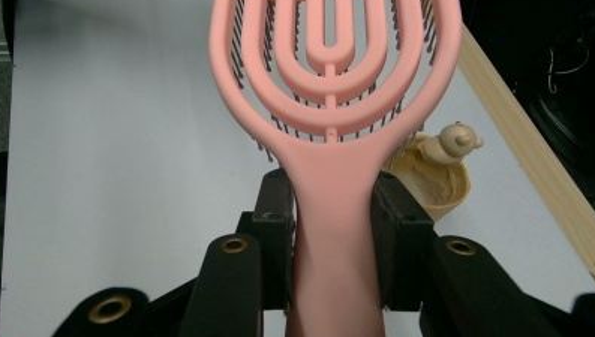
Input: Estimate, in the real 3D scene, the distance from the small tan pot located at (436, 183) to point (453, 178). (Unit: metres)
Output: approximately 0.021m
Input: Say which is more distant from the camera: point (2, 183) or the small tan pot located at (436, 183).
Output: point (2, 183)
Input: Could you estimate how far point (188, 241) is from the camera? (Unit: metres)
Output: approximately 0.262m
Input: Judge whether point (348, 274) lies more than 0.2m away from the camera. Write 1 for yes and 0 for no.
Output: 0
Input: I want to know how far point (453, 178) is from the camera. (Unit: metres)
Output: approximately 0.267m
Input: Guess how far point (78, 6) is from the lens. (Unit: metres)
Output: approximately 0.347m
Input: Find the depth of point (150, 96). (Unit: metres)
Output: approximately 0.316m
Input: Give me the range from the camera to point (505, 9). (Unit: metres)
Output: approximately 1.222m
